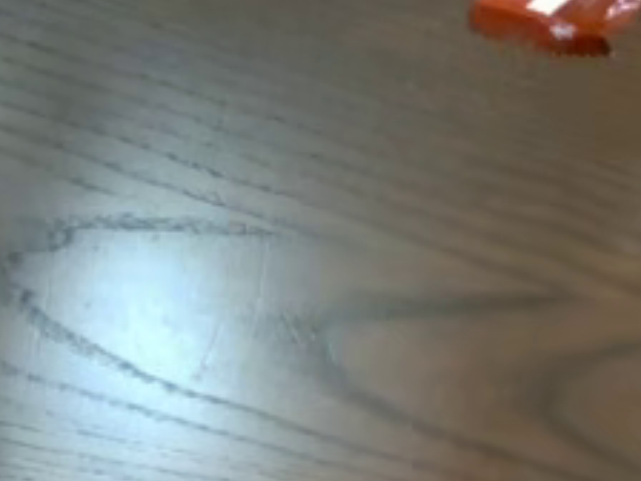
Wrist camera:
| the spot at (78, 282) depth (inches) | 12.7 |
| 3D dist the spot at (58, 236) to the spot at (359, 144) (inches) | 4.2 |
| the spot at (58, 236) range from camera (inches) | 12.4 |
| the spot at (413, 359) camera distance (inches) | 13.9 |
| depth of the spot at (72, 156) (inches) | 11.9 |
